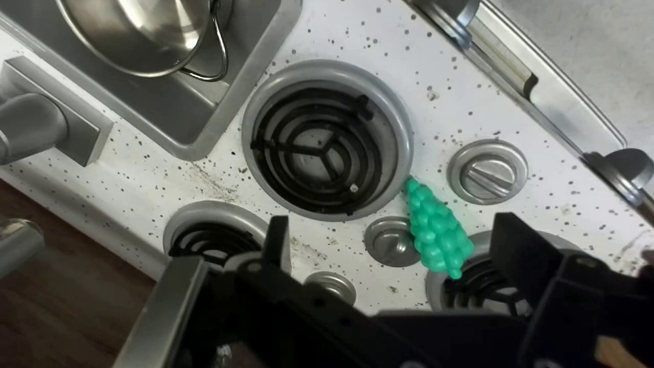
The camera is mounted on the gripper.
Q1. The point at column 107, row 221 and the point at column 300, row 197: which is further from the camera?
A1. the point at column 107, row 221

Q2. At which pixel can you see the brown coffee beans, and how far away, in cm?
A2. I'd need a view that shows the brown coffee beans, and this one doesn't.

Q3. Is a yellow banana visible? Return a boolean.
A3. false

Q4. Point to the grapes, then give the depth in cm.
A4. column 438, row 227, 27.1 cm

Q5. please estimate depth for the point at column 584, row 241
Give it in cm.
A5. 28.7 cm

